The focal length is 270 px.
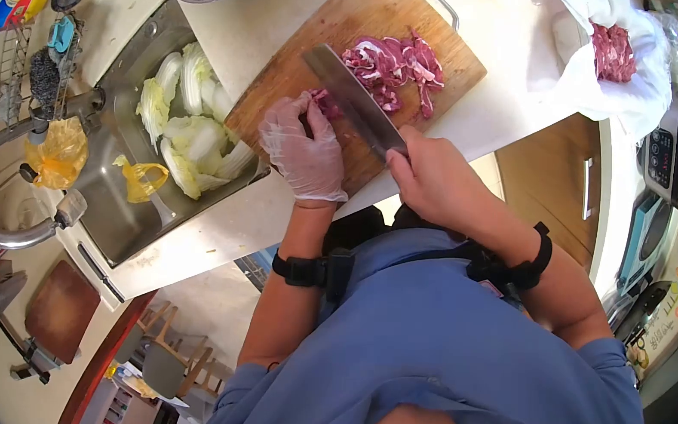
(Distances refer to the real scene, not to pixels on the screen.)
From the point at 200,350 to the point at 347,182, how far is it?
266.5cm

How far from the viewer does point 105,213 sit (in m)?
0.591

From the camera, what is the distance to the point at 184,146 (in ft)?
1.522

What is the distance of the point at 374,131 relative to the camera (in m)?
0.302

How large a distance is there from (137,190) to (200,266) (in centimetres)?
28.0

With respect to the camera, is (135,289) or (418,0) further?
(135,289)

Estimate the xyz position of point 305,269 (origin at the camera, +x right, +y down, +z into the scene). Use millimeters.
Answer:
(-42, 71, 322)

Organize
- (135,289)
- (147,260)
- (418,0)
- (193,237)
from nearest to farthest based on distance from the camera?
1. (418,0)
2. (193,237)
3. (147,260)
4. (135,289)

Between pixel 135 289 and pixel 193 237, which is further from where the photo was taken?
pixel 135 289

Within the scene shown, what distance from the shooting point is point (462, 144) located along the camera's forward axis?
1.155 feet

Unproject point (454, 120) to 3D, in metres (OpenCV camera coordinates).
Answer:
(0.165, -0.127, 0.336)

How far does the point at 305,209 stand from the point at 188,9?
1.208ft

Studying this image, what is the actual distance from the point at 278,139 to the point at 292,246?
5.18 inches

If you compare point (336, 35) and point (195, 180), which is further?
point (195, 180)

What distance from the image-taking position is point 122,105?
0.396 metres

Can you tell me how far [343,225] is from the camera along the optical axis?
65.7 cm

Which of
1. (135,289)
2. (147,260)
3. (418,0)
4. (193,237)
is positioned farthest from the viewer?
(135,289)

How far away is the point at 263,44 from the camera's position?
0.994 feet

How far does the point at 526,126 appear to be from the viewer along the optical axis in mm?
325

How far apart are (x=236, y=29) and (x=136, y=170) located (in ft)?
1.184

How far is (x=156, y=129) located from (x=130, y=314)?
0.669 meters

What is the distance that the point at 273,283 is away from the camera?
0.325 meters

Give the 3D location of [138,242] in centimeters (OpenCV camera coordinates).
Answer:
(-65.1, 10.9, 68.0)
